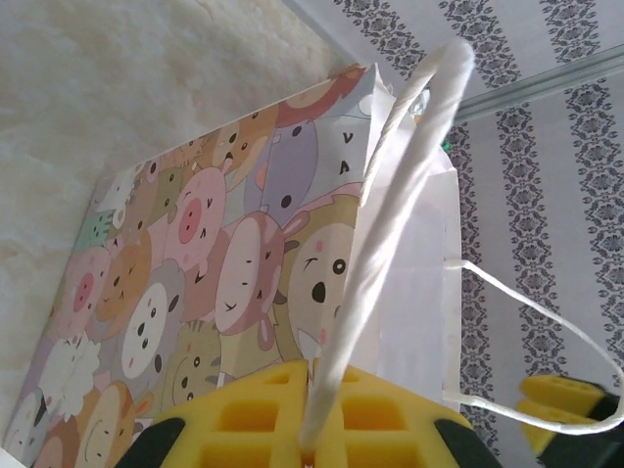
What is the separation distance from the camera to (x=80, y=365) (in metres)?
0.229

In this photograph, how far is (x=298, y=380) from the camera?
7.7cm

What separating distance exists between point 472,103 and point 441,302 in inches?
30.50

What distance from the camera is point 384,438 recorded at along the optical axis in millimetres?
58

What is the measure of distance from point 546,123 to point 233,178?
0.851 metres

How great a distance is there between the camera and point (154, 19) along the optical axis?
0.405 meters

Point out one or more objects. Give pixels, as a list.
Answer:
- handle (391, 196)

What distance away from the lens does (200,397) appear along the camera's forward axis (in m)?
0.070

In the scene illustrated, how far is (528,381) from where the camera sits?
38.4 centimetres

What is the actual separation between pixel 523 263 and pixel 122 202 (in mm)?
768

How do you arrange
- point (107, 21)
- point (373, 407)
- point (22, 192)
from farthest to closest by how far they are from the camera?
point (107, 21) → point (22, 192) → point (373, 407)

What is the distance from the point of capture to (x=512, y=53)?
29.74 inches

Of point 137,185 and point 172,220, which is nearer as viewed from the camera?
point 172,220

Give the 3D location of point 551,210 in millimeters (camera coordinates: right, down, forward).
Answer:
(478, -46, 773)

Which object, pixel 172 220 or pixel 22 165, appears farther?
pixel 22 165

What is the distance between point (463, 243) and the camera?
0.870 metres

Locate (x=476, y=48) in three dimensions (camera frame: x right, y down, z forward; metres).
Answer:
(0.318, -0.359, 0.746)

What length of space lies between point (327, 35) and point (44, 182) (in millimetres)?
559
